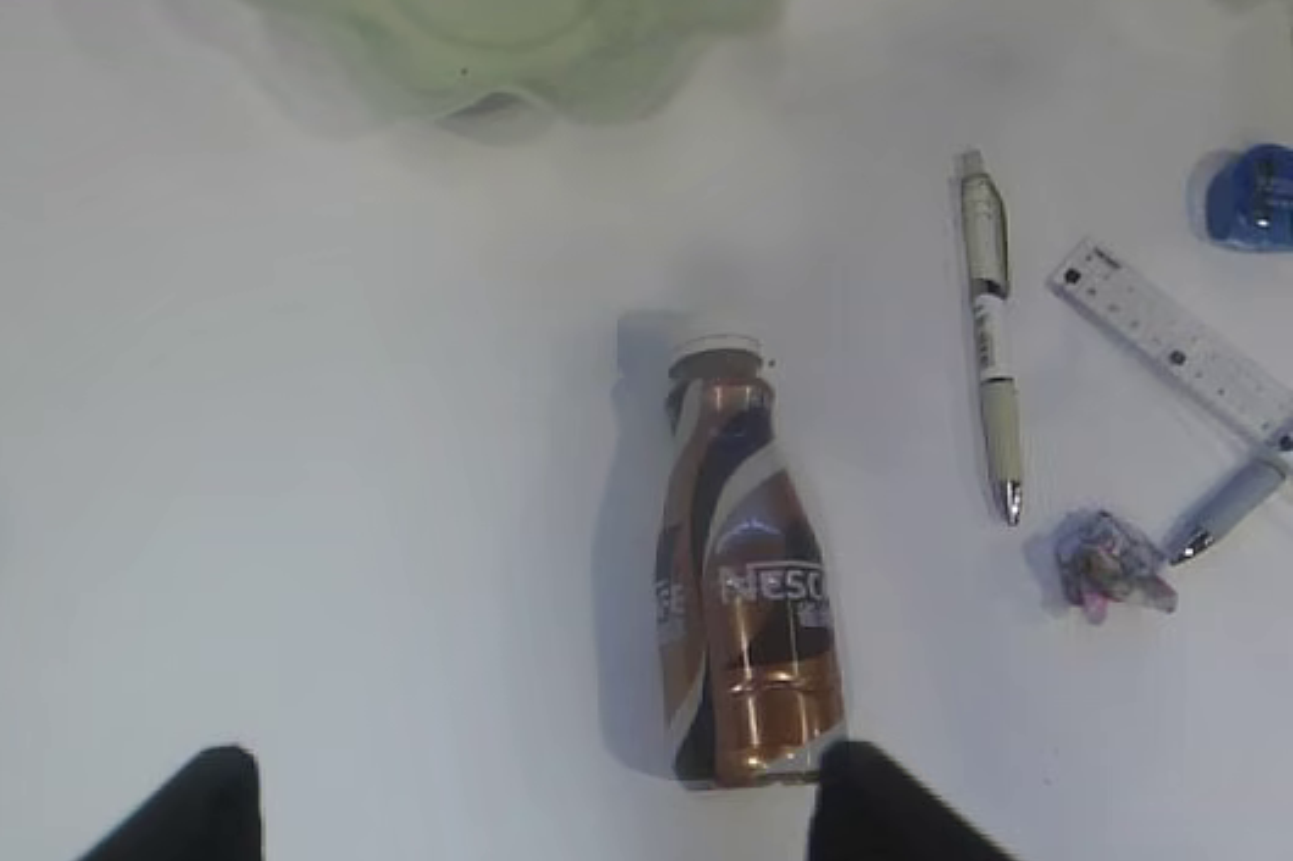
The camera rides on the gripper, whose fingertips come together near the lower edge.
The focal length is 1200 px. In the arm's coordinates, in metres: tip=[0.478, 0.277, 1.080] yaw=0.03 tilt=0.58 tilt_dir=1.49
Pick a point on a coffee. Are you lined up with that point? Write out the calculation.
Coffee: pixel (737, 591)
Spot straight below the gripper: (458, 786)
Error right in the image ≈ 0.087 m
Error up in the image ≈ 0.062 m
Image right, in the arm's axes = (cos(yaw), sin(yaw)) = (cos(0.03), sin(0.03)) = (1.000, 0.030)
Image up, in the arm's axes = (-sin(yaw), cos(yaw)) = (-0.030, 1.000)
Move = error right · image right + error up · image up = 0.087 · (1.000, 0.030) + 0.062 · (-0.030, 1.000) = (0.085, 0.065) m
New position = tip + move = (0.478, 0.277) + (0.085, 0.065) = (0.563, 0.342) m
Distance to move = √(0.085² + 0.065²) = 0.107 m
Lined up (within 0.02 m)? 0.107 ≥ 0.02, so no
